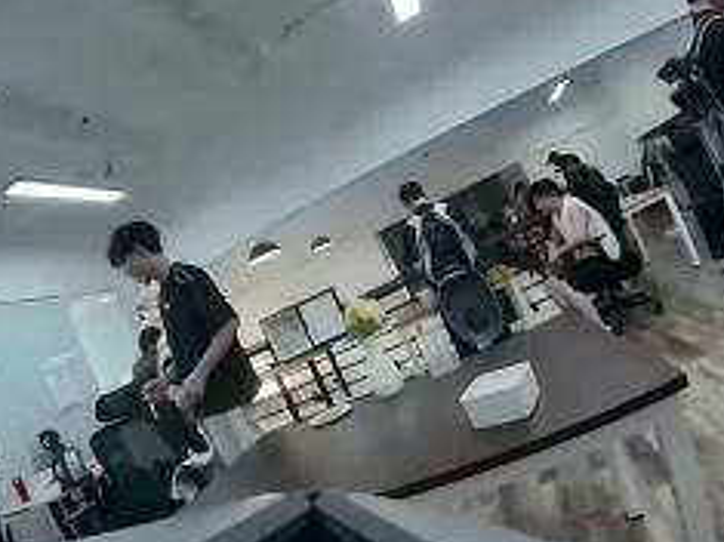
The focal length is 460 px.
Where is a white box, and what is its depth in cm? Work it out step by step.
Pixel: (503, 398)
Opposite edges: (466, 409), (536, 386)
Apparent size = √((536 − 466)² + (409 − 386)²) = 74 px
True size ≈ 14.4 cm
Distance from the camera = focal length × true size ÷ apparent size = 460 × 14.4 ÷ 74 = 89.5 cm
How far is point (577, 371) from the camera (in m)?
0.914
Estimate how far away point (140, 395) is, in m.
2.374
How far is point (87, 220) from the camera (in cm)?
524.3
